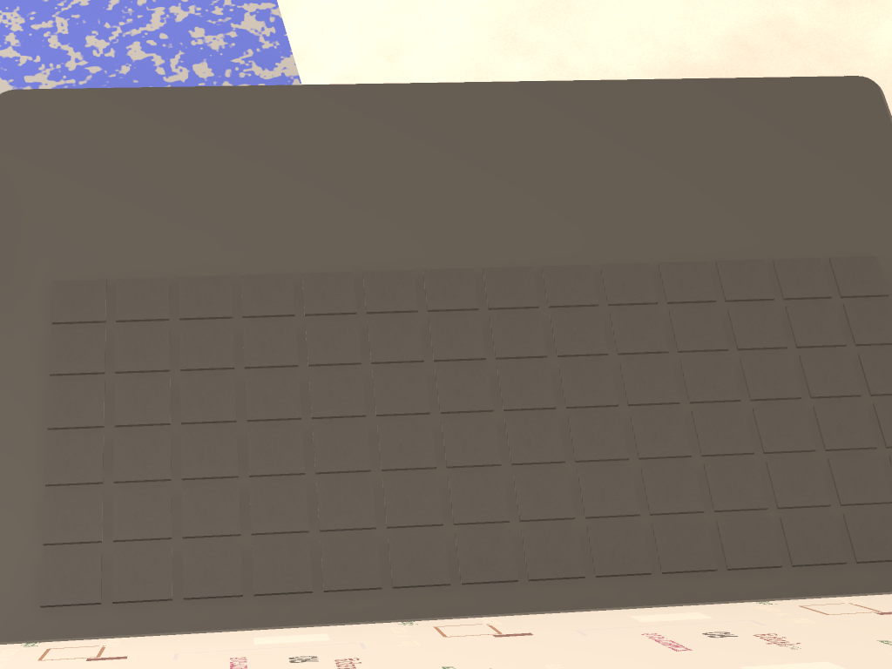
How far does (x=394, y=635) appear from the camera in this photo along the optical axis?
42.5 cm

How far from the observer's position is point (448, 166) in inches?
22.18

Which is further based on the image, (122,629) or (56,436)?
(56,436)

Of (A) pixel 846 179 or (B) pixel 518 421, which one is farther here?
(A) pixel 846 179

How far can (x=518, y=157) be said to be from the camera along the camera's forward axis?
0.569m

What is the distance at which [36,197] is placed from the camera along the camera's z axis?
21.30 inches

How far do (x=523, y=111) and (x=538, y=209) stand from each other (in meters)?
0.044

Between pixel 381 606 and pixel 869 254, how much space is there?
8.13 inches

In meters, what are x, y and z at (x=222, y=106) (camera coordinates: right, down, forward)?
(-0.075, -0.077, 0.571)

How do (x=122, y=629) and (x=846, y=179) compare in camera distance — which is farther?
(x=846, y=179)

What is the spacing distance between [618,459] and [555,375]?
0.035 meters

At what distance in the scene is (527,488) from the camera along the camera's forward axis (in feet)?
1.609

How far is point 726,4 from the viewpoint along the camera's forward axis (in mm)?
641

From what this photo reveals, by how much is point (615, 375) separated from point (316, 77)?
0.164 meters

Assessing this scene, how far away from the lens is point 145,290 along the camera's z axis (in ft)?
1.711

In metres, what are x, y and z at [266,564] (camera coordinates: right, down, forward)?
(-0.050, 0.064, 0.469)

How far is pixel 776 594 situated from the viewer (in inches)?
18.80

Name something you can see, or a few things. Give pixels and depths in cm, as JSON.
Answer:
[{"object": "laptop", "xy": [447, 375], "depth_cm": 51.2}]
